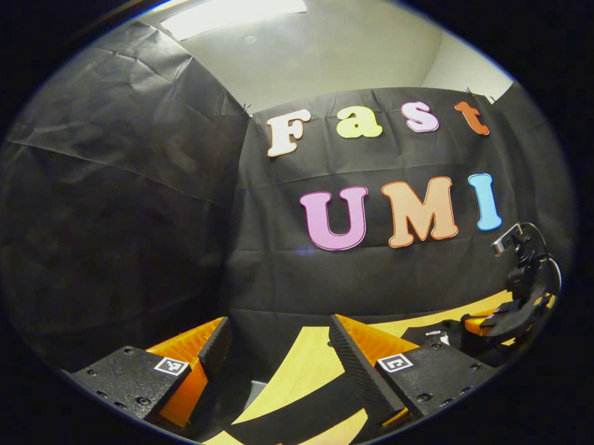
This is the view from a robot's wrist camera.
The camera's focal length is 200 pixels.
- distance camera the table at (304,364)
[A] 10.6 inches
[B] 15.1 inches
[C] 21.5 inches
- B
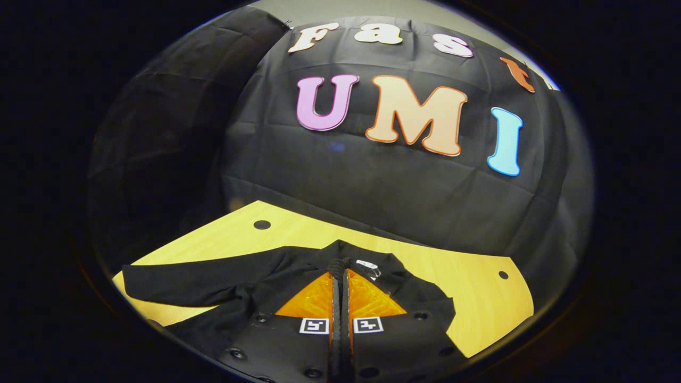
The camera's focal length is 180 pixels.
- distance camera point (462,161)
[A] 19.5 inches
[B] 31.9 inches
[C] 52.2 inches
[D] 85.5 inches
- A
